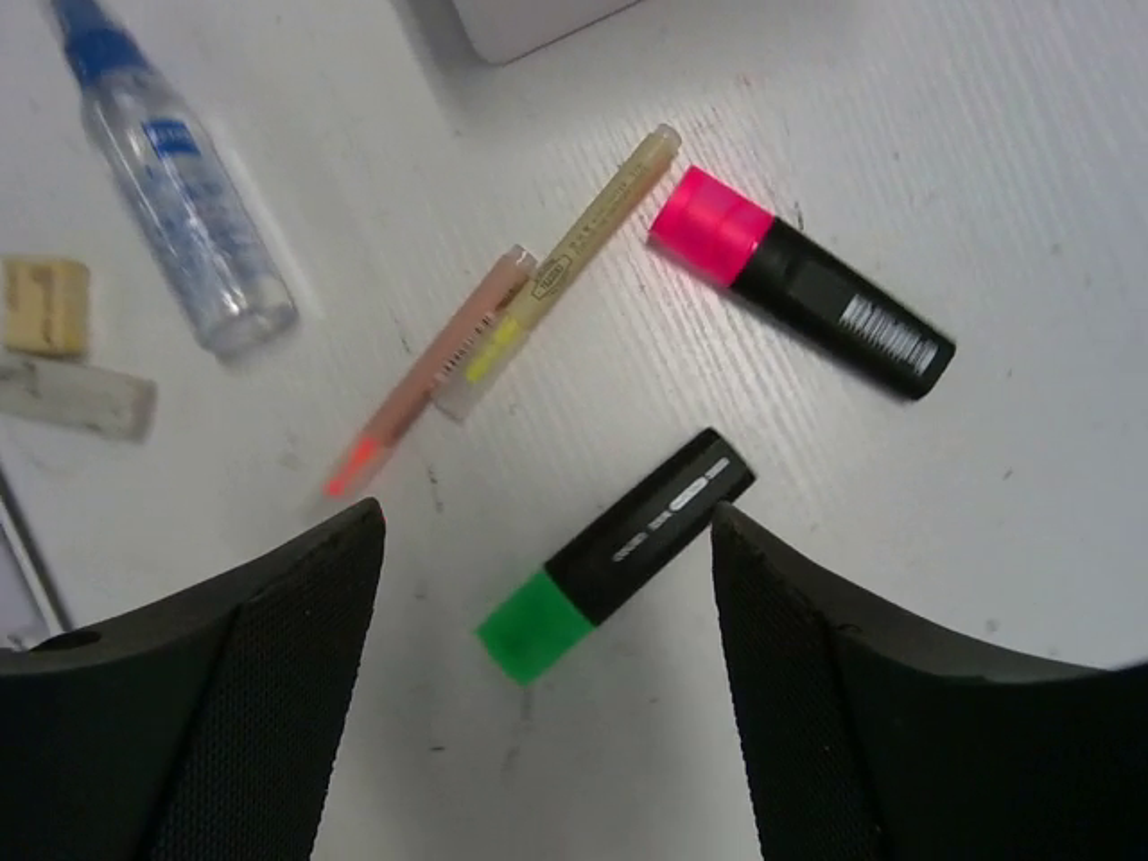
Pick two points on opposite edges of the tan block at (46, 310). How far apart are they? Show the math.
Actual size ≈ 3.4 cm
Edge pixels: (46, 259), (46, 357)
Size in pixels = 357 - 259 = 98 px
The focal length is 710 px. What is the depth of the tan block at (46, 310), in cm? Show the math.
Distance from the camera = focal length · actual size / size in pixels = 710 · 3.4 / 98 = 24.6 cm
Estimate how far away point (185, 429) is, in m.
0.25
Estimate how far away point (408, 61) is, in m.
0.24
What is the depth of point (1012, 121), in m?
0.23
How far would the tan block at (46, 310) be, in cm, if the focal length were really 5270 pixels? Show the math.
Distance from the camera = focal length · actual size / size in pixels = 5270 · 3.4 / 98 = 182.8 cm
